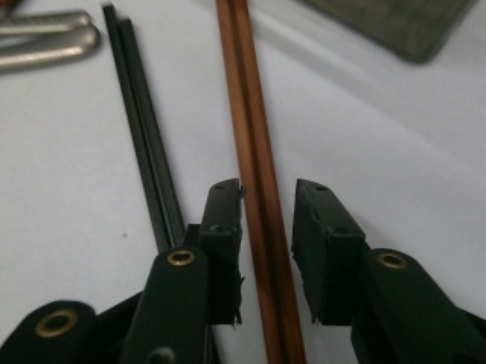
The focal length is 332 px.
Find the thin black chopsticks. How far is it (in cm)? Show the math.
Position in the image: (143, 143)
Opposite edges: (130, 128), (156, 122)
Span in the image = sqrt((156 - 130)**2 + (128 - 122)**2) = 27 px
Actual span ~ 1.1 cm
Depth = focal length * actual span / span in the image = 332 * 1.1 / 27 = 13.5 cm
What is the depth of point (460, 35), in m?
0.158
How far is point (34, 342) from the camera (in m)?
0.051
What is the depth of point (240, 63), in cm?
15.5
